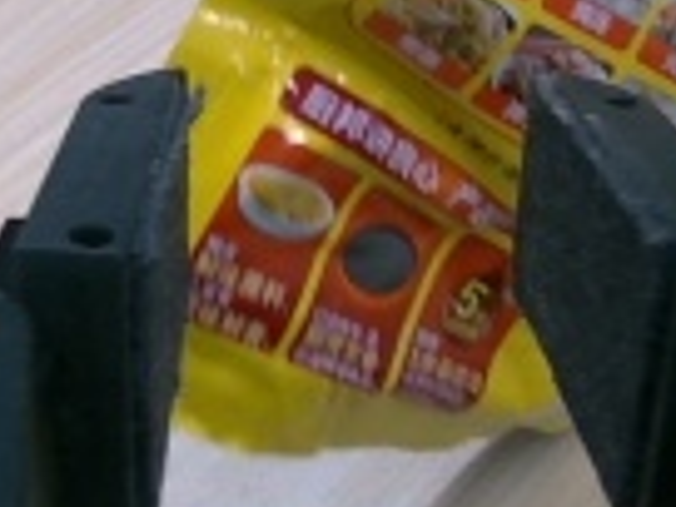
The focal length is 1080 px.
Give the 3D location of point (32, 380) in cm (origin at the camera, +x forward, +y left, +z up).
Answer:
(7.1, 2.0, -0.8)

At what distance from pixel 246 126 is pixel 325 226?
0.016 m

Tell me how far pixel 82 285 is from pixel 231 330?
56 millimetres

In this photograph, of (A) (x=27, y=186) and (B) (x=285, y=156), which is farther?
(A) (x=27, y=186)

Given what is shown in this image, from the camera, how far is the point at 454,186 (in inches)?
5.33

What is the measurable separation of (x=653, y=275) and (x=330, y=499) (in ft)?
0.504

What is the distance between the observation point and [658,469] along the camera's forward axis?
0.287 feet

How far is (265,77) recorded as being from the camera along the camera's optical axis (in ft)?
0.411

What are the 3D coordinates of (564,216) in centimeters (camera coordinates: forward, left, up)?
(10.2, -2.1, 0.4)

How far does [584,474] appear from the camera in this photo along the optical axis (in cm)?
22.7

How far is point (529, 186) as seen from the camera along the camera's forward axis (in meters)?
0.116

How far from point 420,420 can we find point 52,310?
0.087m

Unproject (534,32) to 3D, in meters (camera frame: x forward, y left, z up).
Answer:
(0.130, -0.023, 0.027)

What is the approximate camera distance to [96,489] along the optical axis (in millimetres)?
84

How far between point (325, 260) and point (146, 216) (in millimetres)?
53

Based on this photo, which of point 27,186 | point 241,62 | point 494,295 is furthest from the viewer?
point 27,186

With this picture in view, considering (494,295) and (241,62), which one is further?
(494,295)

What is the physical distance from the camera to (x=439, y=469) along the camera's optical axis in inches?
9.01

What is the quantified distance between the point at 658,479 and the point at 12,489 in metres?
0.052

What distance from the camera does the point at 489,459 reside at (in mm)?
230

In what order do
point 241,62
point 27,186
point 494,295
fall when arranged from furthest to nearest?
point 27,186, point 494,295, point 241,62

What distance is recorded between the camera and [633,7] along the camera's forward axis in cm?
13.1
